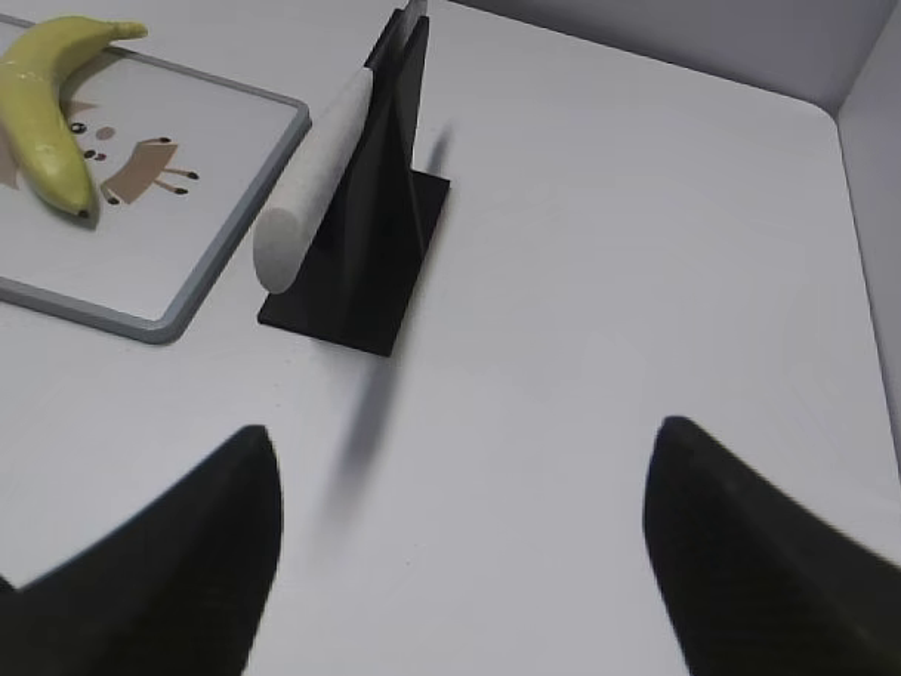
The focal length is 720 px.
- If I want the fingers aimed exactly at the knife at <312, 185>, how do I shift them without going forward in centimeters? Roughly is fine.
- left: 6 centimetres, then up: 1 centimetre
- How far does the hand need to go straight ahead to be even with the knife at <312, 185> in centimeters? Roughly is fine.
- 18 centimetres
